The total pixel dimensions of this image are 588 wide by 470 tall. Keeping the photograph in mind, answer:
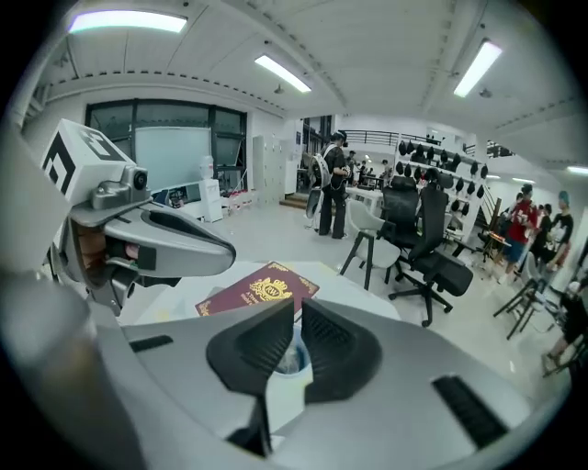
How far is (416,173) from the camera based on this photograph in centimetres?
204.3

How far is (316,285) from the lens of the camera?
300 millimetres

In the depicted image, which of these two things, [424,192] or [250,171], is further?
[250,171]

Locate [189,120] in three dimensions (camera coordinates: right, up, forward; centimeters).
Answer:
(-237.4, 244.0, 205.7)

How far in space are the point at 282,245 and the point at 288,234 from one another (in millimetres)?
358

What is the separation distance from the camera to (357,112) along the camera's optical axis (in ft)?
8.745

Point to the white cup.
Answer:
(286, 391)

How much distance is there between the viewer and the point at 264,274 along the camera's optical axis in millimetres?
331

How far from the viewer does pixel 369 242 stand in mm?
894

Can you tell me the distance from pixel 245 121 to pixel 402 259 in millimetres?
4470

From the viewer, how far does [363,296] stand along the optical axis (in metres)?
0.329

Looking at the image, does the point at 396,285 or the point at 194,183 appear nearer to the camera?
the point at 396,285

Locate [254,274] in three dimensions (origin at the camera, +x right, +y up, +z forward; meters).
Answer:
(-0.109, -0.105, 0.332)

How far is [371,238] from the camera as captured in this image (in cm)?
88.0

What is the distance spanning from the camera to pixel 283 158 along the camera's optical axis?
3.572 meters

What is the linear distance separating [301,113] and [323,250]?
3.872 m

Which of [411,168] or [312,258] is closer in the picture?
[312,258]

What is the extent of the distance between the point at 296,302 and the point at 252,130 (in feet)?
13.076
